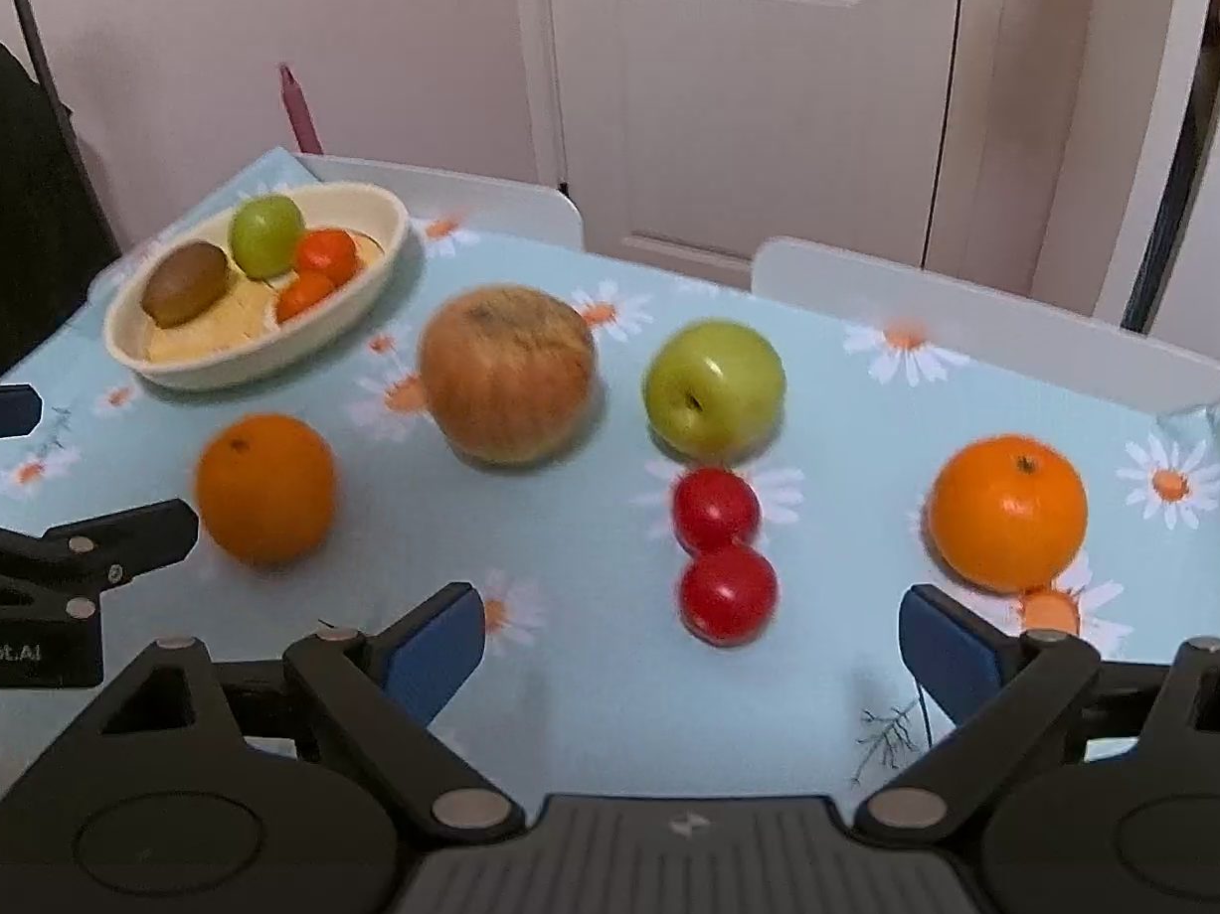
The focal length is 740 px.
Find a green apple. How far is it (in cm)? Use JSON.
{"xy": [717, 383], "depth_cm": 27.0}
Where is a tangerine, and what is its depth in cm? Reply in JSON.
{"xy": [1010, 509], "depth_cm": 22.9}
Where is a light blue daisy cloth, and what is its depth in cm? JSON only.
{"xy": [590, 692], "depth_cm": 22.5}
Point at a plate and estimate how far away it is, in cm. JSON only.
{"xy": [364, 208], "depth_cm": 43.6}
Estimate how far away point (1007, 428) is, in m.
0.308
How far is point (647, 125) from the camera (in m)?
1.339
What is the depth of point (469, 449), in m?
0.280
